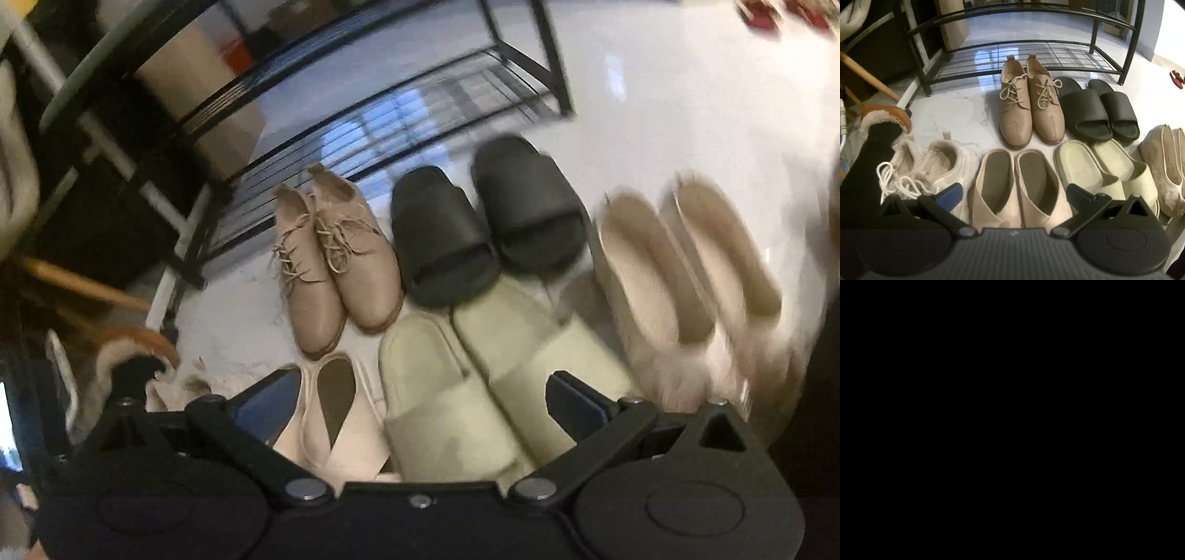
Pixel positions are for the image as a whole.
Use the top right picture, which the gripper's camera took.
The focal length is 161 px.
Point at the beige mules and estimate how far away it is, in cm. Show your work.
Location: (1021, 185)
Endpoints: (1020, 193), (1062, 186)
Size in pixels = sqrt((1062 - 1020)**2 + (193 - 186)**2) = 43 px
Real size ~ 7.6 cm
Distance = focal length * real size / size in pixels = 161 * 7.6 / 43 = 28.5 cm
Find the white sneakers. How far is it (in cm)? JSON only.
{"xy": [933, 170], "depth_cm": 27.5}
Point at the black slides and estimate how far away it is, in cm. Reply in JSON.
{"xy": [1099, 110], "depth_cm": 35.6}
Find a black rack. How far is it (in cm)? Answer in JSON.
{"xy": [1025, 46], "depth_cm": 73.2}
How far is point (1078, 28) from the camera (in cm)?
108.1
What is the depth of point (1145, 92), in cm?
50.3
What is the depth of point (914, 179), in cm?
22.0
